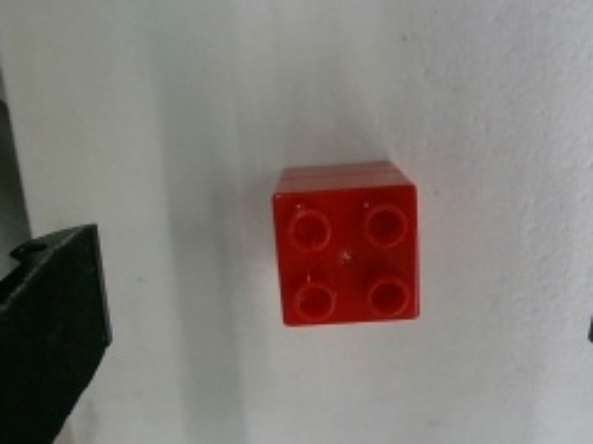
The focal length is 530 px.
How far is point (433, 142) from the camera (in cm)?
15.1
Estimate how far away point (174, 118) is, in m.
0.149
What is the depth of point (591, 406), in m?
0.172
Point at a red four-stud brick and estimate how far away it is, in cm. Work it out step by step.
Location: (345, 245)
Opposite edges: (277, 248), (416, 239)
Apparent span = √((416 - 277)² + (248 - 239)²) = 139 px
Physical span ≈ 3.0 cm
Depth = focal length · physical span / apparent span = 530 · 3.0 / 139 = 11.4 cm
